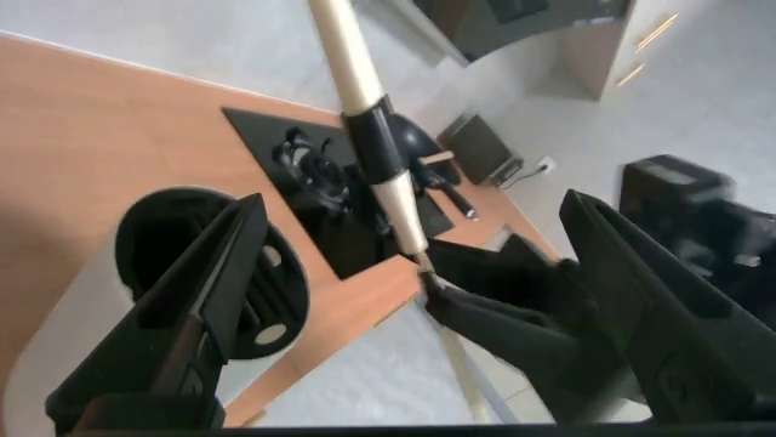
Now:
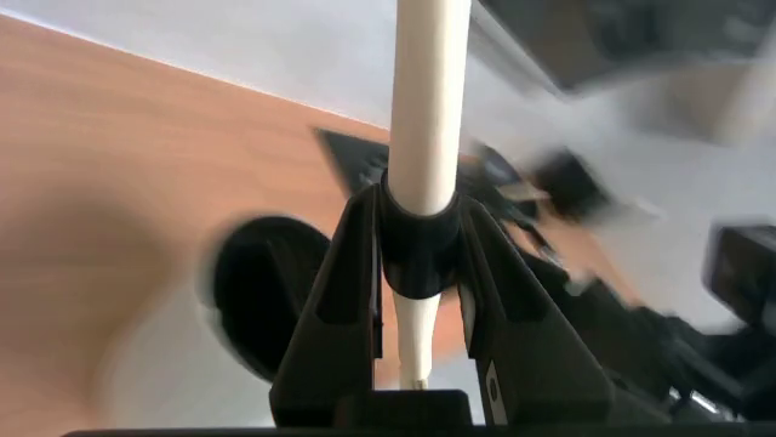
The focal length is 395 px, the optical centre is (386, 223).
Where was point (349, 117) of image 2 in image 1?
[257, 94]
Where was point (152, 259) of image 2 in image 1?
[48, 259]
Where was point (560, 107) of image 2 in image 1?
[464, 74]
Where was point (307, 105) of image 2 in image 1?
[208, 82]
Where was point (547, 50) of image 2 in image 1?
[447, 16]
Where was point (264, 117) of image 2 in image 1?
[161, 96]
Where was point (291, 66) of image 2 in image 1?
[185, 39]
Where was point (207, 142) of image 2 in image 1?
[97, 126]
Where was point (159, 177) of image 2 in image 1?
[42, 168]
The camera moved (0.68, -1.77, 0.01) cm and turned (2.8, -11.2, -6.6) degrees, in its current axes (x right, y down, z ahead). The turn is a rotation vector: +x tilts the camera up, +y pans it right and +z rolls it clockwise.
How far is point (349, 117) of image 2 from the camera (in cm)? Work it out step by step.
In image 1: (257, 94)
Lens distortion: small
With the camera's turn undone = (257, 94) rotated by (-2.8, 11.2, 6.6) degrees = (353, 111)
Disparity in y = 111 − 117 = -6 px, too small to triangulate
Estimated depth ≈ 96.7 cm
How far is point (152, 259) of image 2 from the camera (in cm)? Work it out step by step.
In image 1: (48, 259)
Lens distortion: small
With the camera's turn undone = (48, 259) rotated by (-2.8, 11.2, 6.6) degrees = (160, 242)
Disparity in y = 242 − 259 = -17 px
Pixels from centre = 242 − 223 = 19 px
Depth = (focal length × move down − pixels from centre × move ahead) ÷ disparity = (395 × (-1.77) − 19 × 0.01) ÷ (-17) = (-699.15 − 0.19) ÷ (-17) = -699.34 ÷ (-17) = 41.1 cm
